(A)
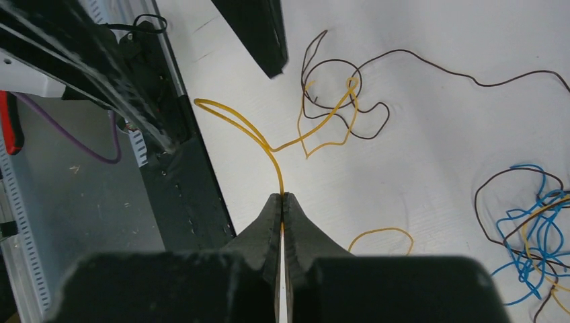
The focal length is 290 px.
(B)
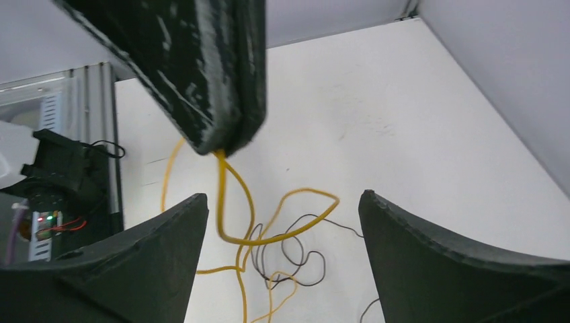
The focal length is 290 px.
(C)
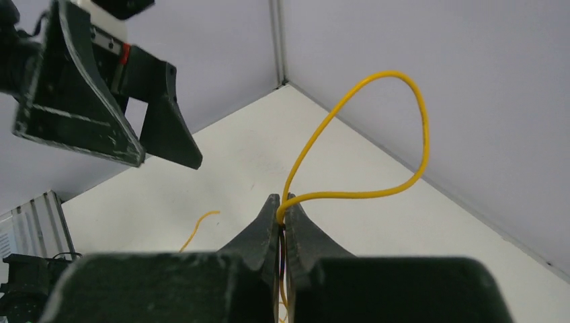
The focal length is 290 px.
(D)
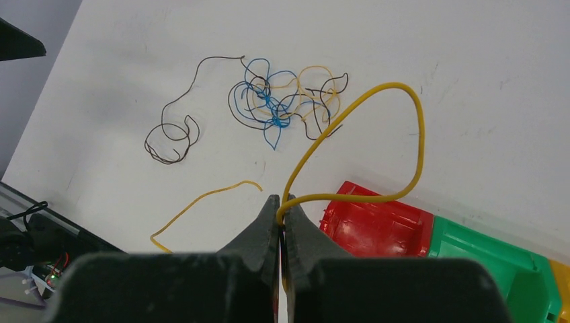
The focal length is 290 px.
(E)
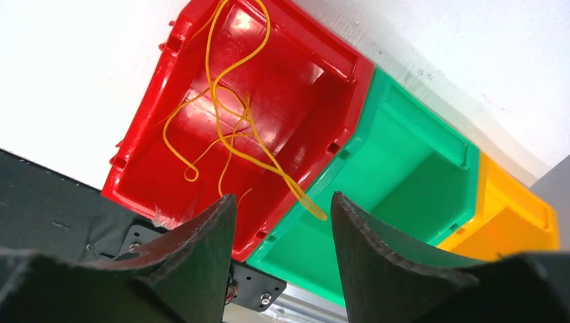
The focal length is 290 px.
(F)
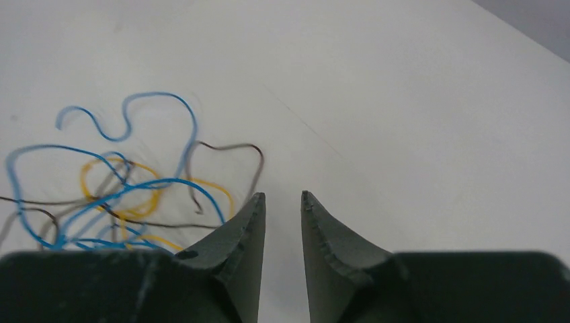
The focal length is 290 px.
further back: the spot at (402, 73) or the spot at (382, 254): The spot at (402, 73).
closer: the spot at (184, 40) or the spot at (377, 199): The spot at (377, 199).
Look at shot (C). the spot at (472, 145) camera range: 55 centimeters.
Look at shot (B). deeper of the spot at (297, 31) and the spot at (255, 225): The spot at (297, 31).
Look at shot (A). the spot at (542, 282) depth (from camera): 28 centimeters.
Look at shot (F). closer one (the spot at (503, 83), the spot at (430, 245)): The spot at (430, 245).
